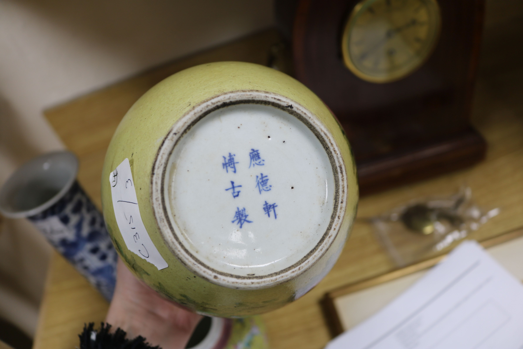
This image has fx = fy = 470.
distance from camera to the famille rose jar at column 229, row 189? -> 27.4 centimetres.
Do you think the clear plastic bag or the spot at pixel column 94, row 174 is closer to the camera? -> The clear plastic bag.
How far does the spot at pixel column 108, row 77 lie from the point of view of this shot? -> 61.4 centimetres.
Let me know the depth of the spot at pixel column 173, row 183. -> 27.0 centimetres.
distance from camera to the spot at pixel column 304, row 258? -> 27.9 centimetres.
